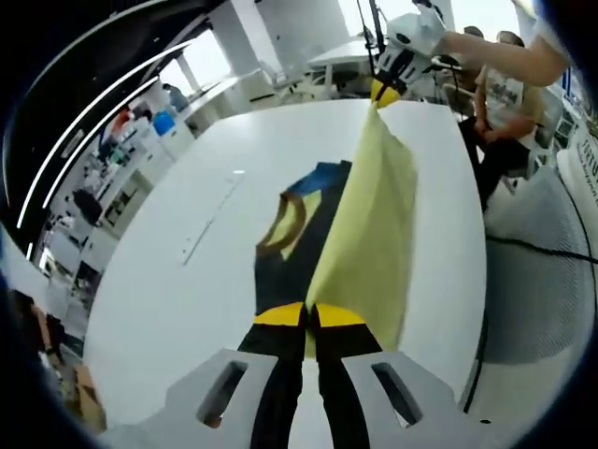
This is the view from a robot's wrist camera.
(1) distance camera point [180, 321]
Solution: About 304 mm from the camera.
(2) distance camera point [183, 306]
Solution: About 323 mm from the camera.
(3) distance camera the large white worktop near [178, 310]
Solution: About 322 mm from the camera.
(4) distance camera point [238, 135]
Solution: About 703 mm from the camera.
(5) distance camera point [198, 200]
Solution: About 518 mm from the camera.
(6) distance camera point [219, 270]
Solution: About 352 mm from the camera.
